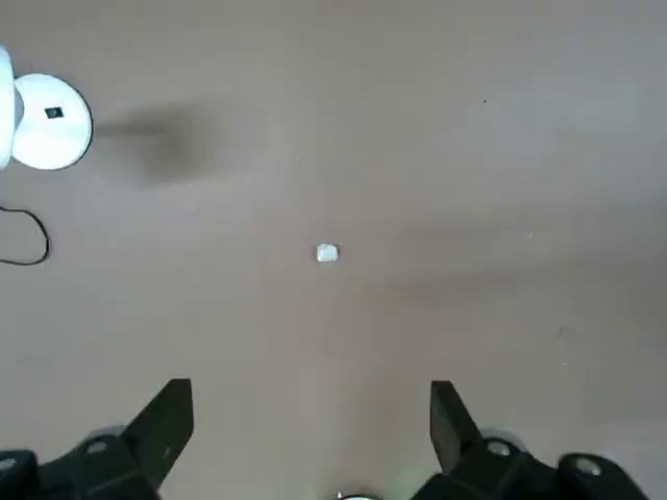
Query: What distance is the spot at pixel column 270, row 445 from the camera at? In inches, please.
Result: 27.5 in.
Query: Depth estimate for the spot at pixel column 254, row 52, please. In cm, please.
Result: 60.3 cm.
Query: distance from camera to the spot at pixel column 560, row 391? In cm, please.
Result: 68.9 cm.
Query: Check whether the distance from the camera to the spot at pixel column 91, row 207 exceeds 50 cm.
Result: Yep.
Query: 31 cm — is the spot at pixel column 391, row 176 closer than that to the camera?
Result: Nope.
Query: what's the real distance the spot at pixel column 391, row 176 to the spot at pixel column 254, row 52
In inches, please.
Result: 10.9 in.
